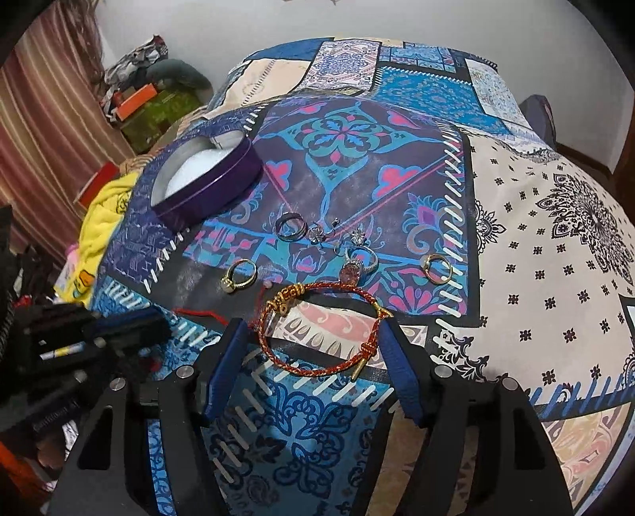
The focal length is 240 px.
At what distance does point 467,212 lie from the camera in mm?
141

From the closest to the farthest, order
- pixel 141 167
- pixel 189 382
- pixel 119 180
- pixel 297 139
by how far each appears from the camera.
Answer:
pixel 189 382, pixel 297 139, pixel 119 180, pixel 141 167

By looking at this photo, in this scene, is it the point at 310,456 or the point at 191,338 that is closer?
the point at 310,456

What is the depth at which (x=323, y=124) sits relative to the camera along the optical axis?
19.5cm

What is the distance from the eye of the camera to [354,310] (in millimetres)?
127

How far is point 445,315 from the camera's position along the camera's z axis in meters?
0.11

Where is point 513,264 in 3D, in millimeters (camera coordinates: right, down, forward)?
(118, 1, 105)

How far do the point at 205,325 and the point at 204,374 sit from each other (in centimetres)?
6.9

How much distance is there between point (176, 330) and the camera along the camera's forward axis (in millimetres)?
136

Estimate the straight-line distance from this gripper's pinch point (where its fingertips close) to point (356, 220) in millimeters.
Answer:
77

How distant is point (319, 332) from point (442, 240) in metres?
0.10

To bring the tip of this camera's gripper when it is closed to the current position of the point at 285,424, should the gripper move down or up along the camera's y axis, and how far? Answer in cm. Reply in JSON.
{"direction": "down", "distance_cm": 3.9}

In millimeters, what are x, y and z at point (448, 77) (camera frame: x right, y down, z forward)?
(312, -415, 364)

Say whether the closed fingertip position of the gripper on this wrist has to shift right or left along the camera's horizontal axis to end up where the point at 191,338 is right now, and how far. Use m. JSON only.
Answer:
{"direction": "left", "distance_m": 0.073}

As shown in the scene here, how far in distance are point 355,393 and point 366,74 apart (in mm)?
585

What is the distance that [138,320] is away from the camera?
0.12 meters

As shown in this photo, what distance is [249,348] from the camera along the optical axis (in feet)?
0.40

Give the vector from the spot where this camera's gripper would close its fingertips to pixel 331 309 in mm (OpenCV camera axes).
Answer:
(10, -12, 0)

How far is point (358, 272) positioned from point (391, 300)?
25 millimetres

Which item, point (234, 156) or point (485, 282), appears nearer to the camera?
point (485, 282)

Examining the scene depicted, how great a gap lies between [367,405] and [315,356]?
0.04 meters

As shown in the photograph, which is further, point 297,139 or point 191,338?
point 297,139

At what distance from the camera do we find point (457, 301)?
116 millimetres

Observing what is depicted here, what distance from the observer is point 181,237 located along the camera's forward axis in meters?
0.18

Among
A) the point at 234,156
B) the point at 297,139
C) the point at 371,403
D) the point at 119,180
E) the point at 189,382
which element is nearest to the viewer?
the point at 189,382

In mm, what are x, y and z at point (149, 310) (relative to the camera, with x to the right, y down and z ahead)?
(-102, 31, 131)

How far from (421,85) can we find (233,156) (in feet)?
1.50
